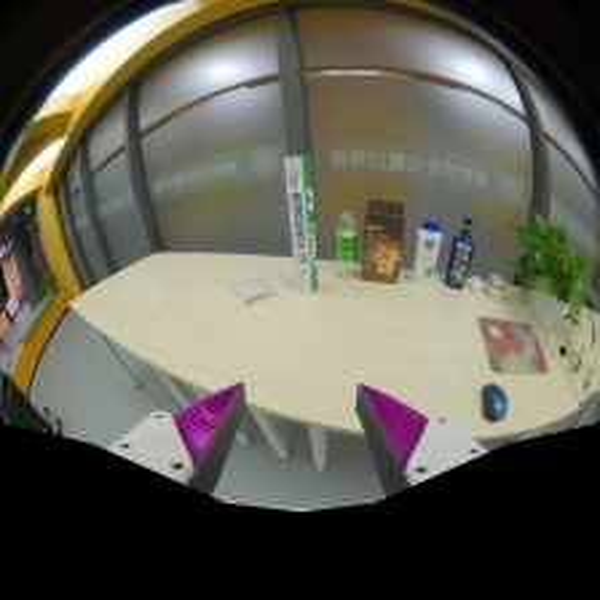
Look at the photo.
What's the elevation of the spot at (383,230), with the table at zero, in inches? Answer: Its height is 6.8 inches.
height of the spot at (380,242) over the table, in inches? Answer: It's 5.4 inches up.
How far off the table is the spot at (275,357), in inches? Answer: It's 0.0 inches up.
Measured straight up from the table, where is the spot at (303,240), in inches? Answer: Its height is 6.7 inches.
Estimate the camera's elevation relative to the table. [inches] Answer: The camera is at 15.4 inches.
